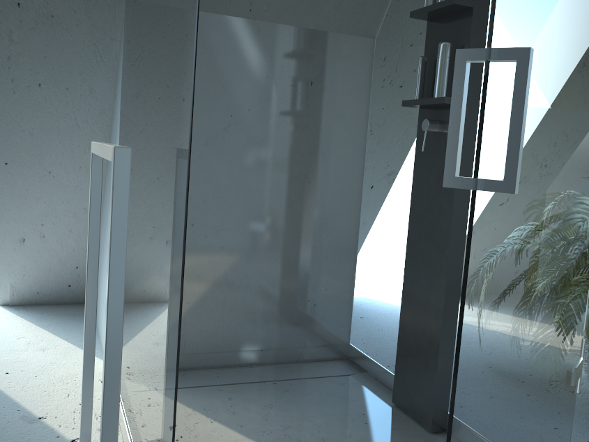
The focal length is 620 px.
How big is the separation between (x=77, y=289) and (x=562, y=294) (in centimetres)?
258

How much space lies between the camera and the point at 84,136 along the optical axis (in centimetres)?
255

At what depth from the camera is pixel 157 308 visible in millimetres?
1377

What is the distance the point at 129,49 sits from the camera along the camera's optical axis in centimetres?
202

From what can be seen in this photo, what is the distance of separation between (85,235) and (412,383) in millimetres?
1682

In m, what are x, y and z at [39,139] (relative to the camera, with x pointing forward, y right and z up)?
(2.50, -1.03, 0.33)

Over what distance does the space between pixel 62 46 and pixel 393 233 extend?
141 centimetres

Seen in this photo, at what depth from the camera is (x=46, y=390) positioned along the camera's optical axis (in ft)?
7.00

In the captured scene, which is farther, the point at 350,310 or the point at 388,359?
the point at 350,310

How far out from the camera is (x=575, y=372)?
145 cm

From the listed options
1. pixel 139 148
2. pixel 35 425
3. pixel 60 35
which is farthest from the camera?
pixel 60 35

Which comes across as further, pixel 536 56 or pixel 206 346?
pixel 206 346

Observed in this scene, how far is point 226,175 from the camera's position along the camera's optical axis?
2.40 meters

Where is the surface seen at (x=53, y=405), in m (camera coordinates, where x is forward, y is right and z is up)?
(2.02, -0.78, -0.60)

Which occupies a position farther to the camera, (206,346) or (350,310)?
(350,310)

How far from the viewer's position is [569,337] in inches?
52.0

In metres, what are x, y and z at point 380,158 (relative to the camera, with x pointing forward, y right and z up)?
(2.49, 0.35, 0.25)

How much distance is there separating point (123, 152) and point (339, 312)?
1742mm

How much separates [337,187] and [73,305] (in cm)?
157

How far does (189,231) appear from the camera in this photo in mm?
2382

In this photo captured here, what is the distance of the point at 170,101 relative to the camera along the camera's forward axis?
1300mm

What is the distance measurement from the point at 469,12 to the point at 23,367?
200 centimetres

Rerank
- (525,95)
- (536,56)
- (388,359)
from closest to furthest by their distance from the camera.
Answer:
(525,95)
(536,56)
(388,359)
